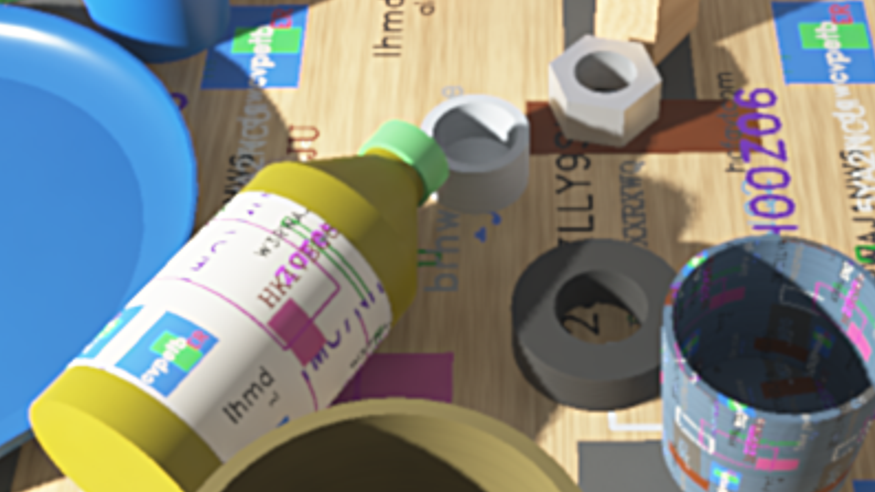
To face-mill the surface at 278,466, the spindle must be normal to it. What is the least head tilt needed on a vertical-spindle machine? 90 degrees
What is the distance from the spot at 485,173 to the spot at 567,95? 0.052 m
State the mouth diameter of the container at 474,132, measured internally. 0.032 m
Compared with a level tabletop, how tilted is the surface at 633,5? 90 degrees
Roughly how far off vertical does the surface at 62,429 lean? 0 degrees
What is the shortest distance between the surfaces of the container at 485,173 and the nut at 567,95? 0.020 m
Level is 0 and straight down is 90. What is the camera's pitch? 50 degrees
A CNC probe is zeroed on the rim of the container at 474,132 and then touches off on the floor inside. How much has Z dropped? 0.019 m
